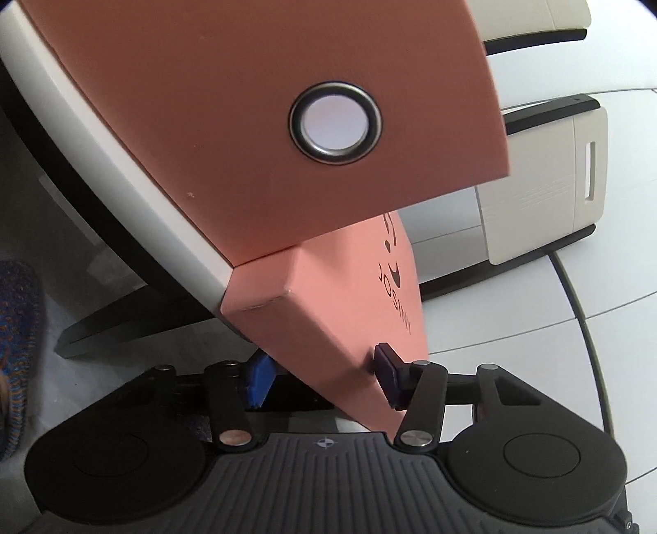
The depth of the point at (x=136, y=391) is 76mm.
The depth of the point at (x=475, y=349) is 554mm.
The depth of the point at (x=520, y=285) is 587mm.
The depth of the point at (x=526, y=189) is 470mm.
